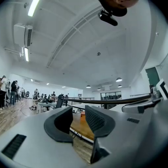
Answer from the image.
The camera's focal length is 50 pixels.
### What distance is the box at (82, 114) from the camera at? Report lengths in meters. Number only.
0.771

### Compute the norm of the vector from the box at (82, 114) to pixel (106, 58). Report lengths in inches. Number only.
136.1

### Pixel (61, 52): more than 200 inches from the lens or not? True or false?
False.

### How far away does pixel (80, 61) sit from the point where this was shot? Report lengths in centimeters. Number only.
328.2

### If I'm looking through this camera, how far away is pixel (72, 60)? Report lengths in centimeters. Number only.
306.3

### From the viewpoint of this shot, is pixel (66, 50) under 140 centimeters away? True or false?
False.

